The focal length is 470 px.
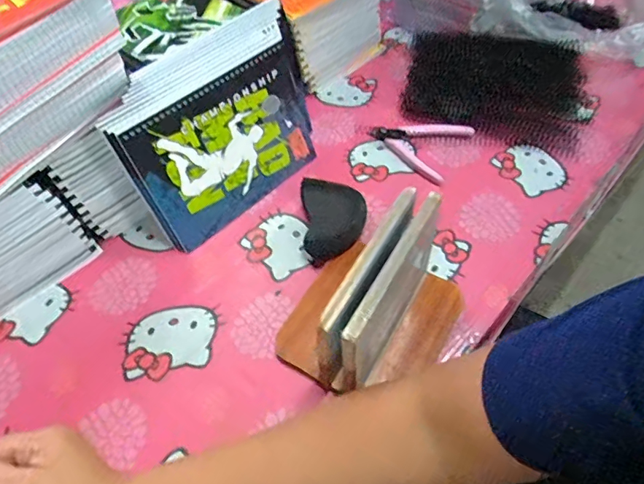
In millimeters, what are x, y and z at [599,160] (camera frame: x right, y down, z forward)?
(334, -98, 560)

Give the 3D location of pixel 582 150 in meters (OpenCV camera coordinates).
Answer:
(0.314, -0.110, 0.560)

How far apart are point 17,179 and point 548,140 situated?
569mm

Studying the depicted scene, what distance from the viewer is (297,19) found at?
0.576 metres

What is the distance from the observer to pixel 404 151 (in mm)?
573

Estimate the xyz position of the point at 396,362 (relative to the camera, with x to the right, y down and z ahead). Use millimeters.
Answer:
(64, 104, 406)

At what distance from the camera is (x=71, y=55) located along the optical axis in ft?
1.336

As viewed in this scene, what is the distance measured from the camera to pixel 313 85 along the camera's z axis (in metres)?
0.655

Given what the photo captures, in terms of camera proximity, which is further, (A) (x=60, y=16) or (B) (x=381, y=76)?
(B) (x=381, y=76)

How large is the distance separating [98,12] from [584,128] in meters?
0.553

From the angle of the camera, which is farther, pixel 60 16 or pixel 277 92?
pixel 277 92

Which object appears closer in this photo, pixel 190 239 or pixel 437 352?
pixel 437 352

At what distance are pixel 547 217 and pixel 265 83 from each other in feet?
1.103

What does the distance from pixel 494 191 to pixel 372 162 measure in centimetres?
14.7

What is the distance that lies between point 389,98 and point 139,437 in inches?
19.64

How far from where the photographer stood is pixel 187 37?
0.558 metres

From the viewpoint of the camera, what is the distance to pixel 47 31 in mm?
377

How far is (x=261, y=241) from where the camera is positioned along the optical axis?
0.510 m

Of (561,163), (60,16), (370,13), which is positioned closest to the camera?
(60,16)

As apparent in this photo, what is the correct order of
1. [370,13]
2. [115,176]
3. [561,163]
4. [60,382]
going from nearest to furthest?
[60,382], [115,176], [561,163], [370,13]

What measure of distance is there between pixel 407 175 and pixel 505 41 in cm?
28.3

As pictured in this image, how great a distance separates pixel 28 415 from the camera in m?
0.408

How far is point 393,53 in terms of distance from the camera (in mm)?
716
